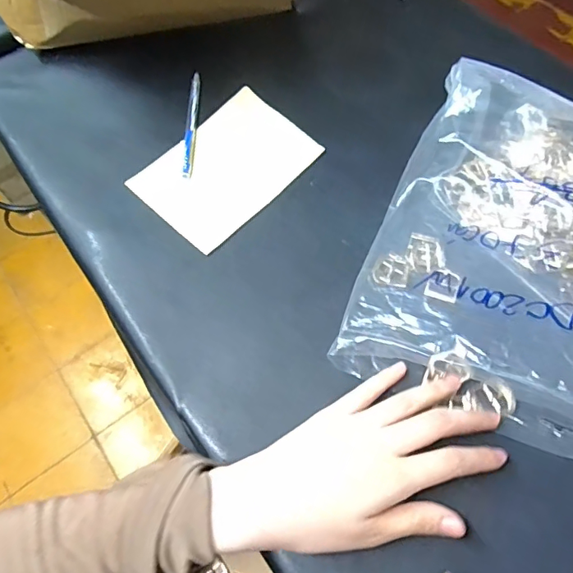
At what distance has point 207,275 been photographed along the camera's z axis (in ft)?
1.309

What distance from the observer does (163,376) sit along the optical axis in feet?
1.191

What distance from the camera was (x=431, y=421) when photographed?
1.010 ft

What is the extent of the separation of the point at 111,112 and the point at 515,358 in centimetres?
42.6

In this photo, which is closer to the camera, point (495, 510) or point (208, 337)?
point (495, 510)

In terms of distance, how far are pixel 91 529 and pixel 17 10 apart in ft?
1.554

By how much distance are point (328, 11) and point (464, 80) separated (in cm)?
24.7

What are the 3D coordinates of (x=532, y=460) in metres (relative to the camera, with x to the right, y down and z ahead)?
(0.158, 0.112, 0.313)

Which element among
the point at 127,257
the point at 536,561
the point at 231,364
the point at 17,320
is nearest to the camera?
the point at 536,561

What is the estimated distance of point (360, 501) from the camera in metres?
0.280

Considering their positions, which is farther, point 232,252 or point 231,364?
point 232,252

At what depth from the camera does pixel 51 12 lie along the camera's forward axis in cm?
47.1

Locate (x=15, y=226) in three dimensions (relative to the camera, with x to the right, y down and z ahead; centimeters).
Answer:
(-66.3, -14.8, 118.9)

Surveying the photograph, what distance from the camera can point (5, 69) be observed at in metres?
0.503

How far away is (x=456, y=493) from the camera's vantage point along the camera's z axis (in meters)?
0.300

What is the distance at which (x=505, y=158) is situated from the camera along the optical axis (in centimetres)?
41.8

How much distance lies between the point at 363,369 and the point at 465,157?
198mm

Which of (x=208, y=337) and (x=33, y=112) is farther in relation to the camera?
(x=33, y=112)

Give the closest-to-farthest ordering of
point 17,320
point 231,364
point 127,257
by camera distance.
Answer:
point 231,364, point 127,257, point 17,320

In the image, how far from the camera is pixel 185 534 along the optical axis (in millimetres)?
270

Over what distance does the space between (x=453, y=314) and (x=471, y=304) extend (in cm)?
1.5

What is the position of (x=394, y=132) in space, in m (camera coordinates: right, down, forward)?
(0.099, -0.141, 0.444)

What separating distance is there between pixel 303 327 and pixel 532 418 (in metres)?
0.170
